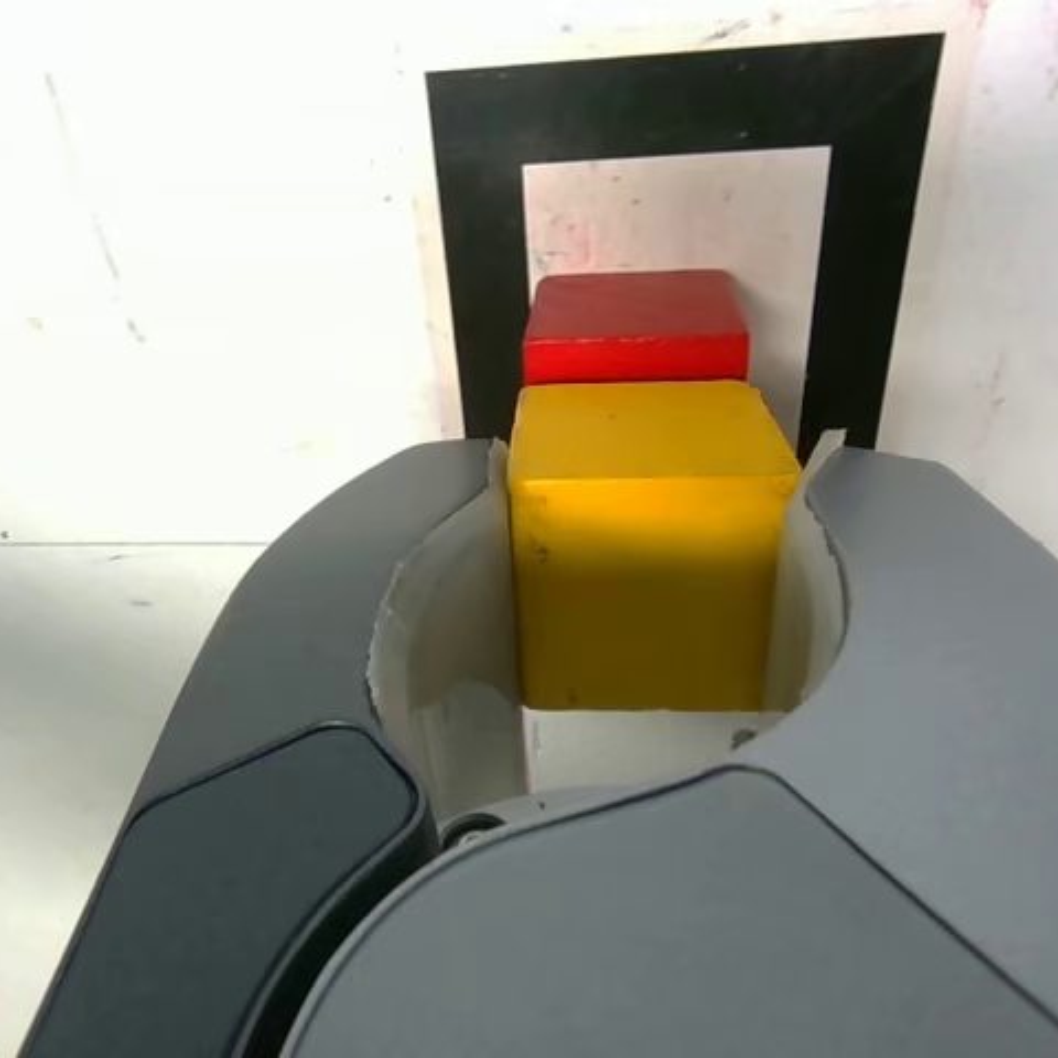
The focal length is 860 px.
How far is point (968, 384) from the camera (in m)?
0.192
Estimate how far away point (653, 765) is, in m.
0.267
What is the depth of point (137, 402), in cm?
21.5
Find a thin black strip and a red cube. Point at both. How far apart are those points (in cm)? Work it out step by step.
Thin black strip: at (851, 98), depth ≈ 16.4 cm
Red cube: at (616, 325), depth ≈ 15.1 cm
Offset in the image plane ≈ 6.6 cm
Depth offset = 16.4 − 15.1 = 1.3 cm
Straight-line distance = √(offset in the image plane² + depth offset²) = √(6.6² + 1.3²) = 6.7 cm
